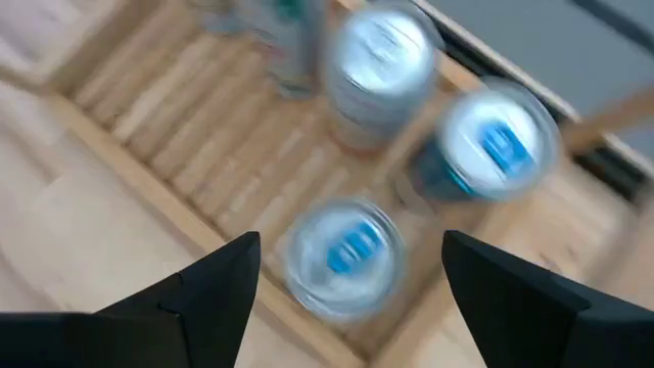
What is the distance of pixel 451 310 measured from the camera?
0.265 metres

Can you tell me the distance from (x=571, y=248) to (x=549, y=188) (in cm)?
5.2

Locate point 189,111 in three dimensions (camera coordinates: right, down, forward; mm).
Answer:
(-124, -69, 306)

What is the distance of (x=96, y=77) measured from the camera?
314mm

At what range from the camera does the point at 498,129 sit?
0.151 metres

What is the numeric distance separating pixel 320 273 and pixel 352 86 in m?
0.098

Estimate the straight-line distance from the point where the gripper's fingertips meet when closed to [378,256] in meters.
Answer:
0.030

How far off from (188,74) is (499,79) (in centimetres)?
28.1

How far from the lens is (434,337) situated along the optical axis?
26.7 cm

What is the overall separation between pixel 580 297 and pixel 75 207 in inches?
14.18

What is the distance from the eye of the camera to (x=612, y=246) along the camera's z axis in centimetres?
27.2

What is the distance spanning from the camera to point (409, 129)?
0.292 metres

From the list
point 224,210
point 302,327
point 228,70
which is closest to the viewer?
point 302,327

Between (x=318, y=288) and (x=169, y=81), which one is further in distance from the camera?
(x=169, y=81)

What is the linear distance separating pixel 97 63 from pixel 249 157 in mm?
178

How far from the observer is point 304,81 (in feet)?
0.890

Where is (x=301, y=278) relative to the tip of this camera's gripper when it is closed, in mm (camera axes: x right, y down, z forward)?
(-19, 19, 25)

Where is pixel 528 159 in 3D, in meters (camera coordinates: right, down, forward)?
(0.093, -0.012, 0.149)

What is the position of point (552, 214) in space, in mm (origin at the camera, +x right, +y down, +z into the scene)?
(192, 23, 278)

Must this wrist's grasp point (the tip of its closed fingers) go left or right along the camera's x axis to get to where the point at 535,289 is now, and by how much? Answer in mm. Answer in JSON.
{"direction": "right", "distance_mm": 32}

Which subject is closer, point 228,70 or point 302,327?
point 302,327

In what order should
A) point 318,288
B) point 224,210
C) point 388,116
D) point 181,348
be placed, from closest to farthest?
point 181,348, point 318,288, point 388,116, point 224,210

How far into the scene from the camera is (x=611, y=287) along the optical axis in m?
0.267

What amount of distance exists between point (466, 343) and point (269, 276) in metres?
0.168

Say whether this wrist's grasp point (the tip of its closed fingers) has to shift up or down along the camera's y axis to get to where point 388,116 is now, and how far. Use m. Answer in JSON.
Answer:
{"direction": "up", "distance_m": 0.058}

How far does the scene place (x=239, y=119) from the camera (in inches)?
11.89

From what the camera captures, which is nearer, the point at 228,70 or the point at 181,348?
the point at 181,348
